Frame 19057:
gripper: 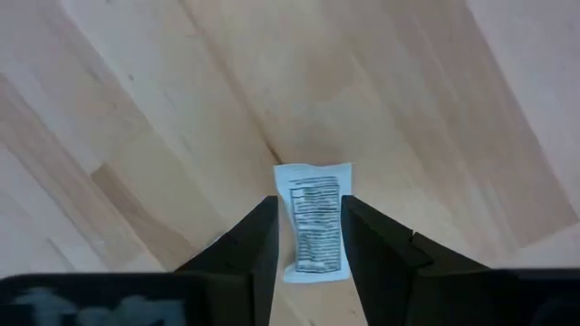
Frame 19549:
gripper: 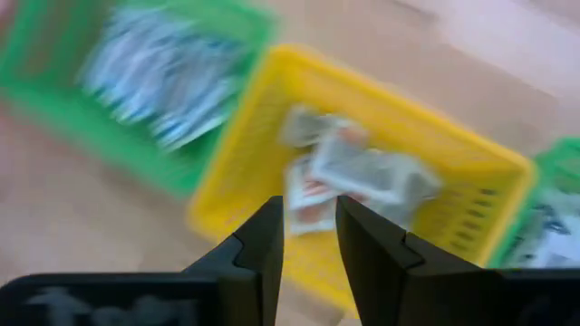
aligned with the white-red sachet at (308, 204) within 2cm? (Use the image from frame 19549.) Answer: No
